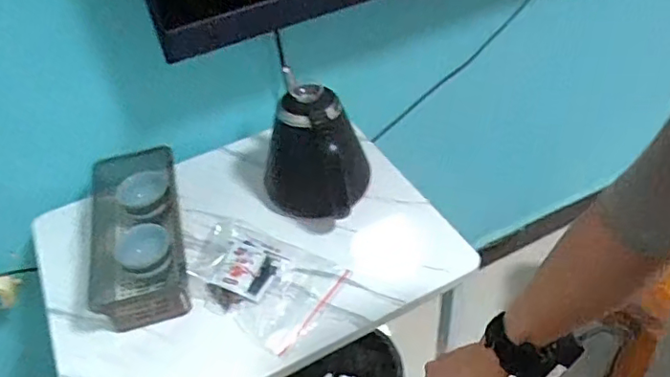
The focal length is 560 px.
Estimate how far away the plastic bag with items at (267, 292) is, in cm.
70.6
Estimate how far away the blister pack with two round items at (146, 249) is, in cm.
73.8
